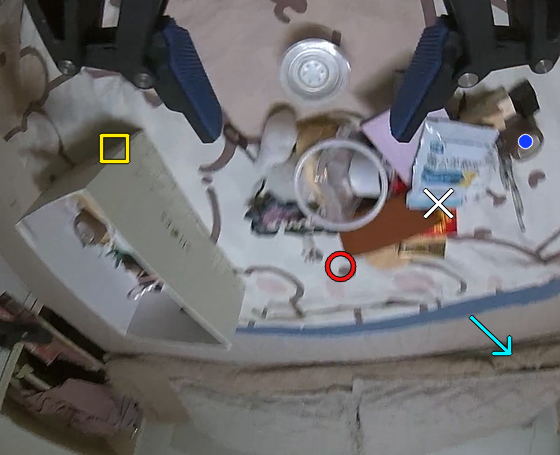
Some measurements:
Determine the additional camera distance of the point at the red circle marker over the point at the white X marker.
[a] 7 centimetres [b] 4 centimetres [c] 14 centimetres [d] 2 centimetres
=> c
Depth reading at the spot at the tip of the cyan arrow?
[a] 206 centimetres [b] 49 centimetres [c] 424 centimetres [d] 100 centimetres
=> b
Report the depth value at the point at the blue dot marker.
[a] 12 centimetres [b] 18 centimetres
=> b
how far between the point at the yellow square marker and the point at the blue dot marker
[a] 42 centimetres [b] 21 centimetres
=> a
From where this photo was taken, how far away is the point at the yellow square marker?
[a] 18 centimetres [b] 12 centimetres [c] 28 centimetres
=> c
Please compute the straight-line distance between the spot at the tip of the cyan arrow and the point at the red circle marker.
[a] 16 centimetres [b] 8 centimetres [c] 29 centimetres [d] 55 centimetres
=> d
